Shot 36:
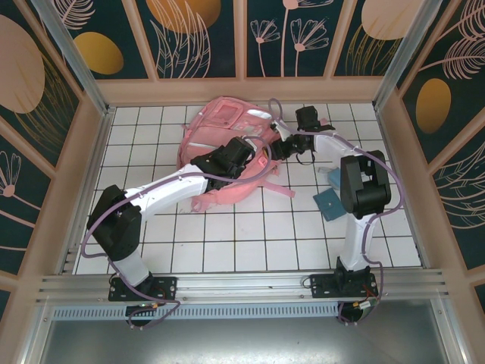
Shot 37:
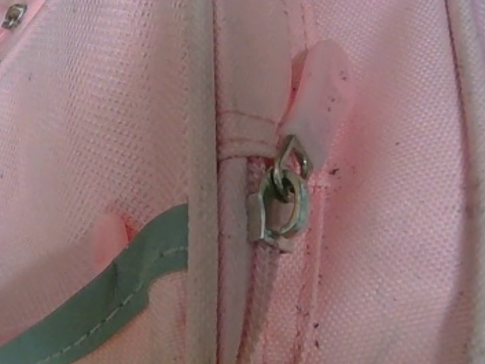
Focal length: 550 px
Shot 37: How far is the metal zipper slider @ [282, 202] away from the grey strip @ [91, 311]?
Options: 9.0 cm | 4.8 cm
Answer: 4.8 cm
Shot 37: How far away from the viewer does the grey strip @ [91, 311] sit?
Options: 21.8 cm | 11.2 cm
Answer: 11.2 cm
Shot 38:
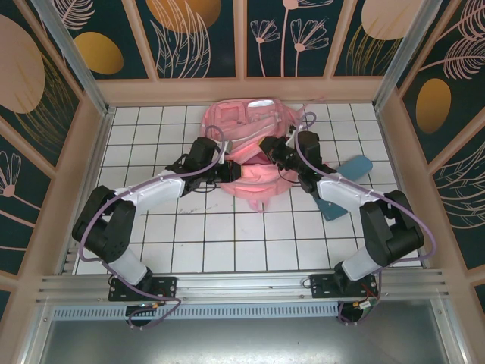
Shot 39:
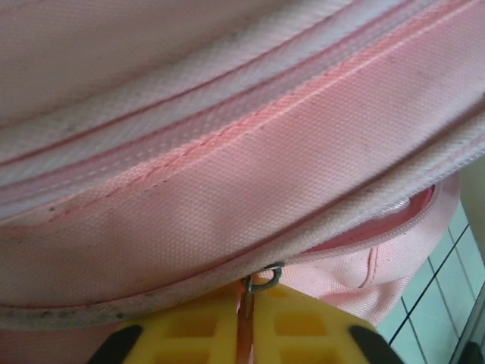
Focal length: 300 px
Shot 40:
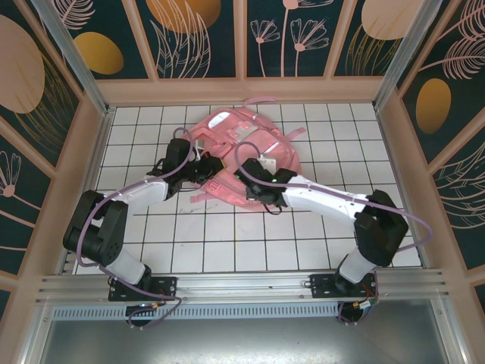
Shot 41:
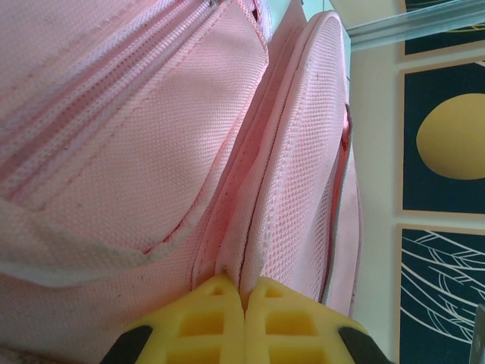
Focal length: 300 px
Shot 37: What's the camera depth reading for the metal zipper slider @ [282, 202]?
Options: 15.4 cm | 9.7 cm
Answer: 9.7 cm
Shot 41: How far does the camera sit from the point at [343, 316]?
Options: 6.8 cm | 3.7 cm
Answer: 6.8 cm
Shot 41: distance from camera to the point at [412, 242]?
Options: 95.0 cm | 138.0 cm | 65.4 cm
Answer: 65.4 cm
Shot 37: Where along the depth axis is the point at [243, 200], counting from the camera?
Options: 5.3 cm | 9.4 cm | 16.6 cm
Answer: 9.4 cm
